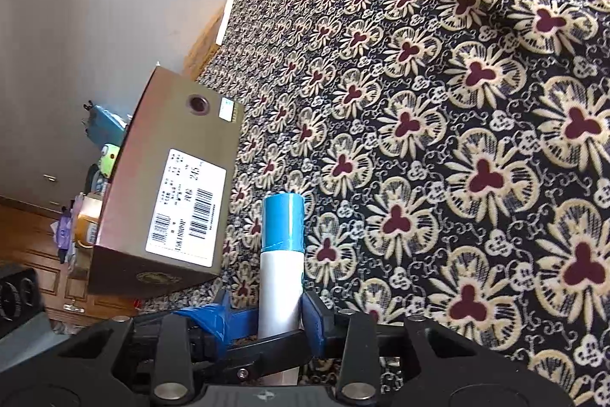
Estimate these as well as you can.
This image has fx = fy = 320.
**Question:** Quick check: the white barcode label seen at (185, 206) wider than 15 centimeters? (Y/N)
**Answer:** N.

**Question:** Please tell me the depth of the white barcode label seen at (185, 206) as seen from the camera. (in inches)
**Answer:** 10.8

